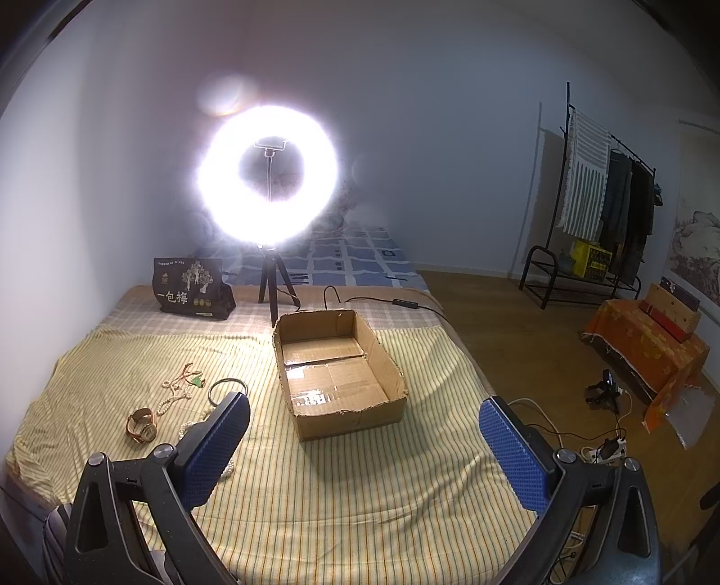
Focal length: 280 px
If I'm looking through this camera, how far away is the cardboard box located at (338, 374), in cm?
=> 49.4 cm.
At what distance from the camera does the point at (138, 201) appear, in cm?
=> 65.8 cm.
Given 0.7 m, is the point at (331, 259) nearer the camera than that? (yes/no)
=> No.
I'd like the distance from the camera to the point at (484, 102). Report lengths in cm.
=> 142.8 cm.
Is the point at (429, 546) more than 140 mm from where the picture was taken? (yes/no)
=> Yes.
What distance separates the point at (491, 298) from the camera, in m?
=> 1.743 m.
